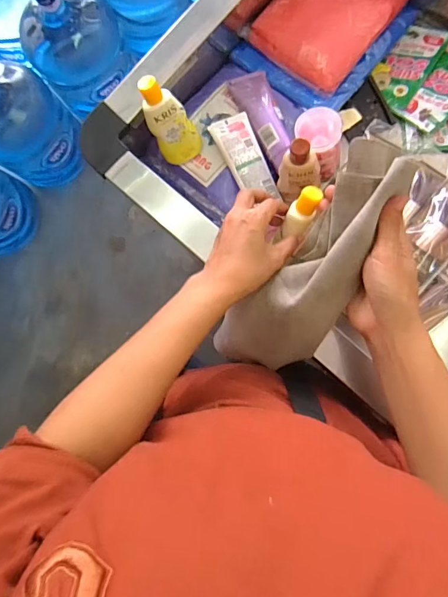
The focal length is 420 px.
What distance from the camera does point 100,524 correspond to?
230 millimetres

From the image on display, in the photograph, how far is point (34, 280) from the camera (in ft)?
4.730

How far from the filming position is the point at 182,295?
1.336ft

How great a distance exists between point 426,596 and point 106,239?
1.295 meters

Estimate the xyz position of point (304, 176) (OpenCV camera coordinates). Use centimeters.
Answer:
(9.4, -14.6, 49.2)

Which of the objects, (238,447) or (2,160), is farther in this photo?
(2,160)

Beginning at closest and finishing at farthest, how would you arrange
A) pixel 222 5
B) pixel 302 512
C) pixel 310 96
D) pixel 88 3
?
pixel 302 512, pixel 222 5, pixel 310 96, pixel 88 3

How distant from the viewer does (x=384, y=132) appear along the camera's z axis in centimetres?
55.9

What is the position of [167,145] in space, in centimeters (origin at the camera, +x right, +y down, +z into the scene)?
(-7.4, -20.0, 53.0)

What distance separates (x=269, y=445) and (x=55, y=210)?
1.353 meters

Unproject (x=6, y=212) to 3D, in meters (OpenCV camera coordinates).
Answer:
(-0.657, -0.261, 1.218)

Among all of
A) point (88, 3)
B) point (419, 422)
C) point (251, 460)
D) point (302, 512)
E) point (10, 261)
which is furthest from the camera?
point (10, 261)

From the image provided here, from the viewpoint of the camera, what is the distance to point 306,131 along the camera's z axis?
0.509m

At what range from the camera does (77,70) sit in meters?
1.130

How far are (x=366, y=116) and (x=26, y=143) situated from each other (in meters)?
0.982

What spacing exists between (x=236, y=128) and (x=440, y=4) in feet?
1.168

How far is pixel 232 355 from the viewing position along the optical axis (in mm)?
527

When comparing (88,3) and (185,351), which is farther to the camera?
(88,3)

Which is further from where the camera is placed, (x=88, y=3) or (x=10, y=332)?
(x=10, y=332)

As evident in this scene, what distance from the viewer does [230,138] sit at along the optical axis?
54.1cm

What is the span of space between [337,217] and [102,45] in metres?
1.022

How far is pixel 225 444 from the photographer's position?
0.291m

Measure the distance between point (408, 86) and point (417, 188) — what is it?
16.2 cm
